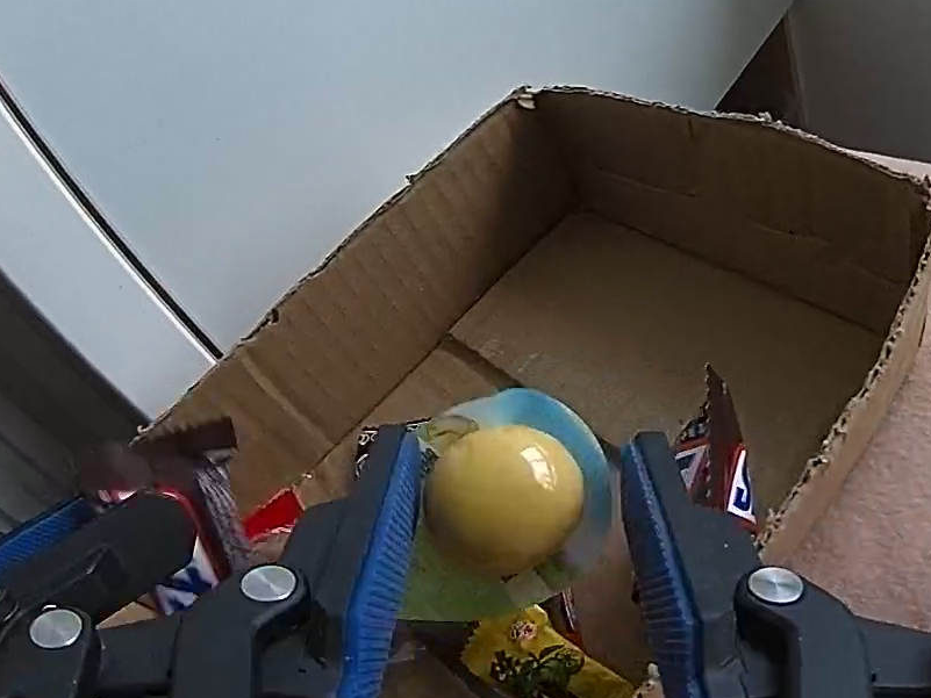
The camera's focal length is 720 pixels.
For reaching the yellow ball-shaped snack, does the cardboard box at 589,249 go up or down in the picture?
down
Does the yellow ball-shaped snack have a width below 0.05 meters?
yes
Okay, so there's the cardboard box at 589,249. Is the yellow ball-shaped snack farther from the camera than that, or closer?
closer
